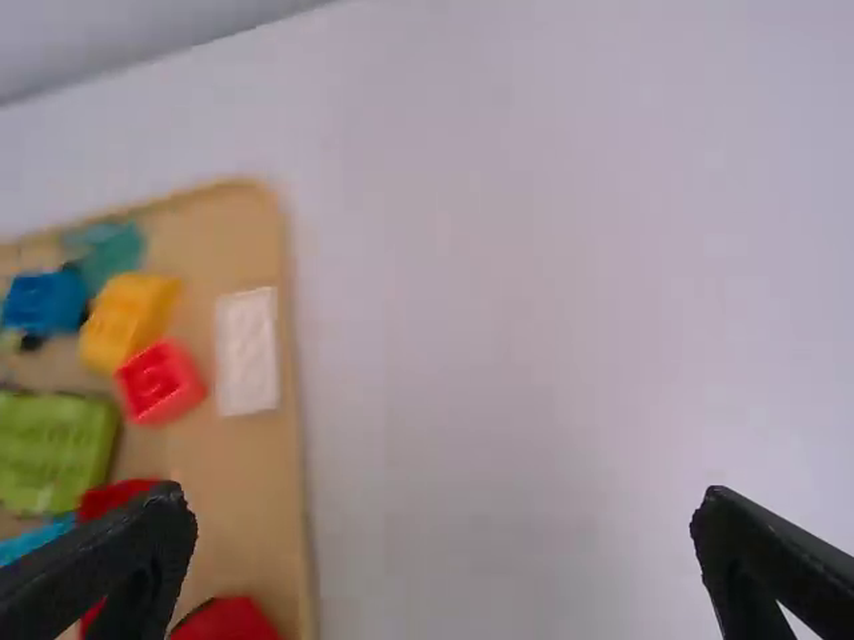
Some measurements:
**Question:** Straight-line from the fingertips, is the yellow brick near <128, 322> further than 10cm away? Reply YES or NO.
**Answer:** YES

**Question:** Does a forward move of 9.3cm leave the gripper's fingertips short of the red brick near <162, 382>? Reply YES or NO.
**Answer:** YES

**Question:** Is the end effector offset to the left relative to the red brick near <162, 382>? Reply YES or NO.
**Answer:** NO

